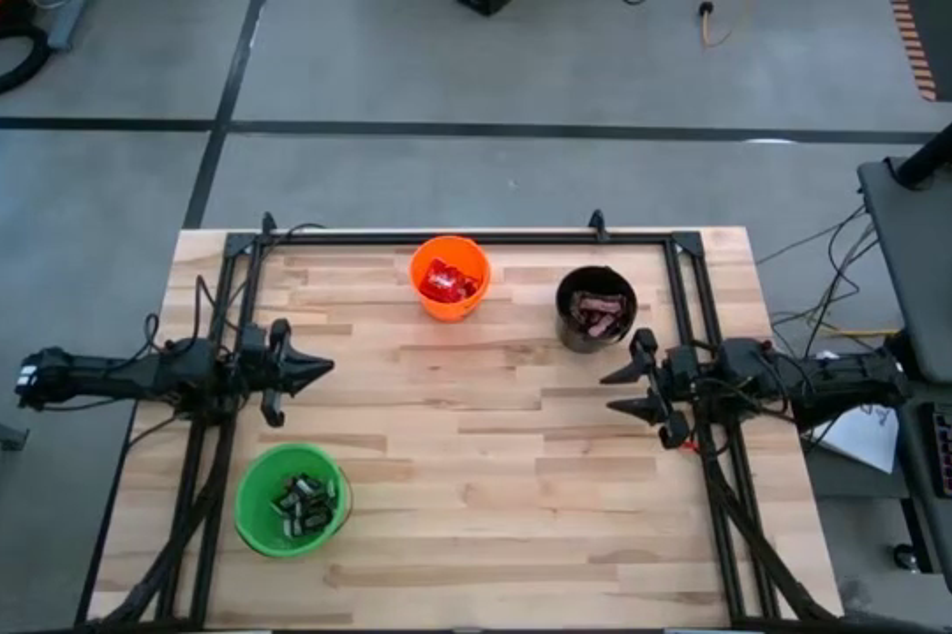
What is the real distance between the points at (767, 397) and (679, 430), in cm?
16.0
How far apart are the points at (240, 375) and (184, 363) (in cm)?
8.7
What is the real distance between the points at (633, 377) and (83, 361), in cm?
85.4
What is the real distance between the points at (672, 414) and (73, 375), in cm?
89.4
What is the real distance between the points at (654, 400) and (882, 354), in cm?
36.8
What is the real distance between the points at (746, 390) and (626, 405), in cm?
19.0
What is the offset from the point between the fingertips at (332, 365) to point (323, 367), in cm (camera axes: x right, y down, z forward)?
-1.2, 0.2, -1.0
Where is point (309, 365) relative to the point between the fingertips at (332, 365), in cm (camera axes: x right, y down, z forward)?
-3.3, -0.1, -1.3
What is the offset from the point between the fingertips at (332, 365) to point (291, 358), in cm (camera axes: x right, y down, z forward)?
-6.1, -1.2, -1.2
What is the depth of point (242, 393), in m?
0.866
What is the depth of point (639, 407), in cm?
83.6
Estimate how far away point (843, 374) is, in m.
0.850
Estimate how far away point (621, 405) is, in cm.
84.3
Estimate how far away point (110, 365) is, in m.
0.859
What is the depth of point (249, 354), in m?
0.813
